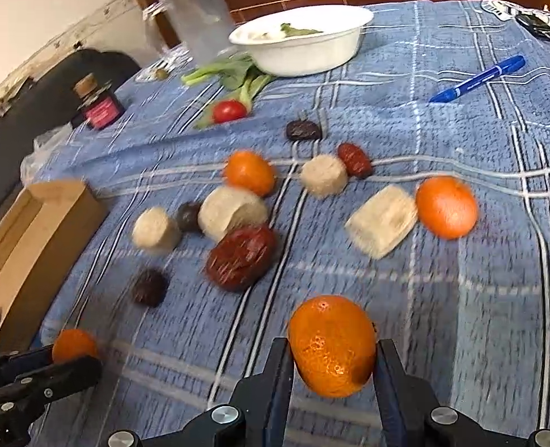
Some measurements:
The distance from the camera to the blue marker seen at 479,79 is 0.246 meters.
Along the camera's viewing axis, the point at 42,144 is 0.873 meters out.
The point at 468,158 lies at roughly 0.195 meters from the camera.
